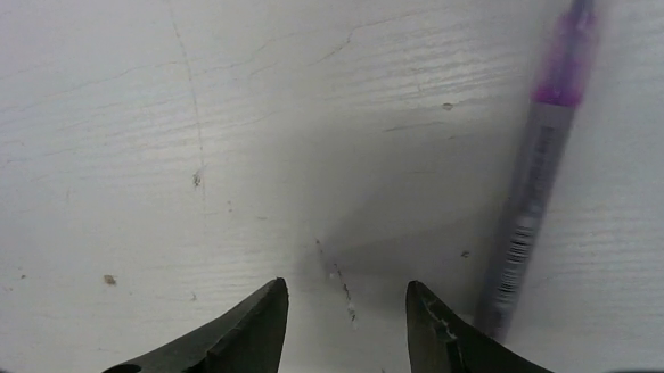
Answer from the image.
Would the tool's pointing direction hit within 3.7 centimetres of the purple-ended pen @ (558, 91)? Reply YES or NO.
NO
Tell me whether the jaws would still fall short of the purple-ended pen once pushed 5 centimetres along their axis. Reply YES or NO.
NO
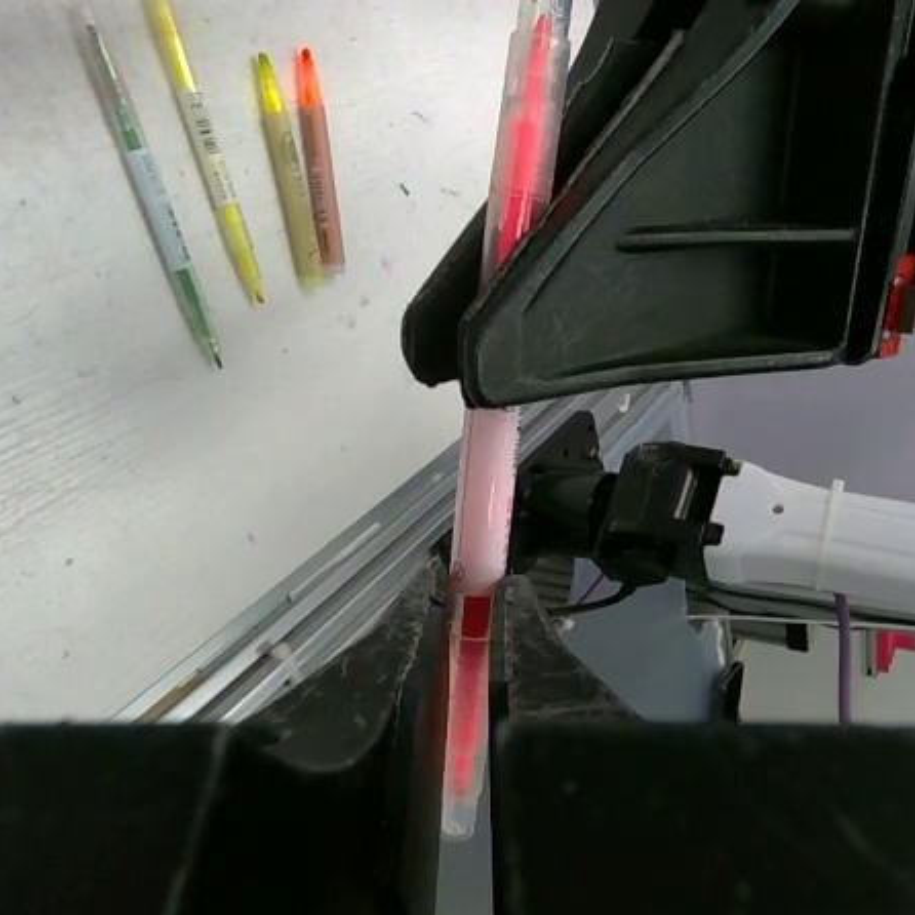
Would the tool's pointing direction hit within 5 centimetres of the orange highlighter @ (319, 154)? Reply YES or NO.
NO
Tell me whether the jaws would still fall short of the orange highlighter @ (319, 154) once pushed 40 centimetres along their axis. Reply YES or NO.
NO
